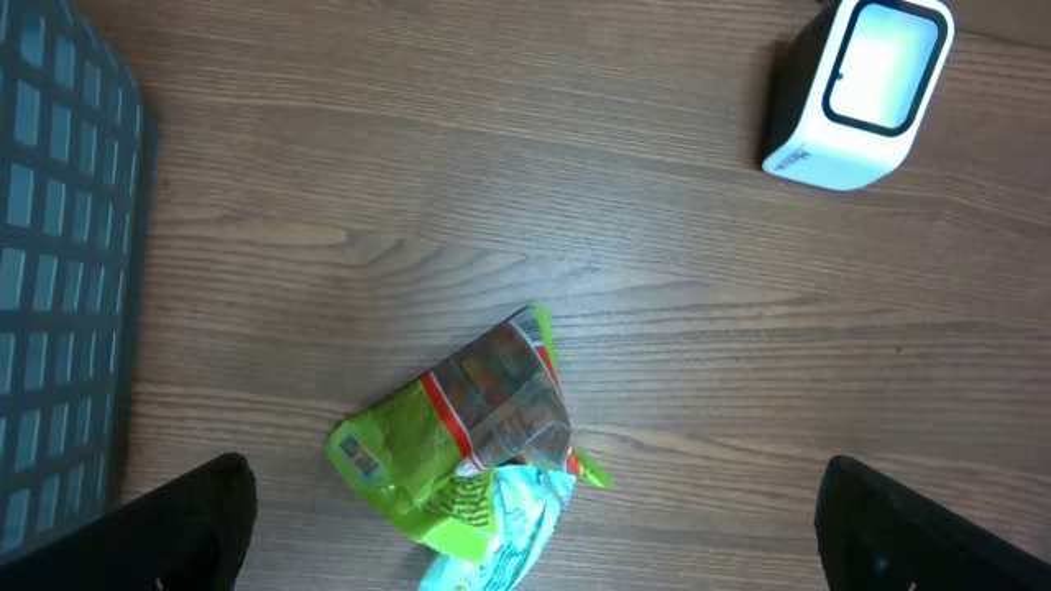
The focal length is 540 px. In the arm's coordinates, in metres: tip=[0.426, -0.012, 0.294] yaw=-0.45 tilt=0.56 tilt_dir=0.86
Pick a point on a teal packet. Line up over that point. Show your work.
Teal packet: at (531, 491)
Going straight down, the gripper lands at: (462, 380)
Offset right in the picture ≈ 0.045 m
Offset up in the picture ≈ -0.069 m
Picture right, in the arm's axes = (cos(yaw), sin(yaw)) = (cos(-0.45), sin(-0.45)) = (0.900, -0.435)
Picture up, in the arm's axes = (-sin(yaw), cos(yaw)) = (0.435, 0.900)
Move = offset right × picture right + offset up × picture up = 0.045 × (0.900, -0.435) + (-0.069) × (0.435, 0.900) = (0.010, -0.082) m
New position = tip + move = (0.426, -0.012) + (0.010, -0.082) = (0.436, -0.094) m
Length of the move = √(0.010² + (-0.082)²) = 0.083 m
Already lined up (within 0.02 m)? 0.083 ≥ 0.02, so no
